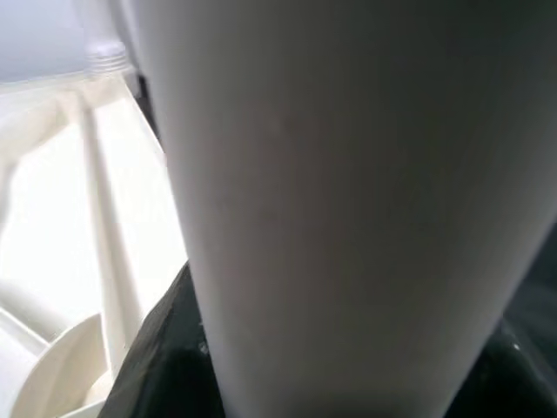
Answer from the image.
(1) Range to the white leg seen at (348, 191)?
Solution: The white leg seen at (348, 191) sits about 46 millimetres away.
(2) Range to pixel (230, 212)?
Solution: Pixel (230, 212) sits about 52 millimetres away.
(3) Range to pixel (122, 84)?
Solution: Pixel (122, 84) sits about 396 millimetres away.
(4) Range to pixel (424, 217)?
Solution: Pixel (424, 217) sits about 48 millimetres away.
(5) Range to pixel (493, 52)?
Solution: Pixel (493, 52) sits about 39 millimetres away.
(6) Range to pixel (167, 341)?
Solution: Pixel (167, 341) sits about 58 millimetres away.
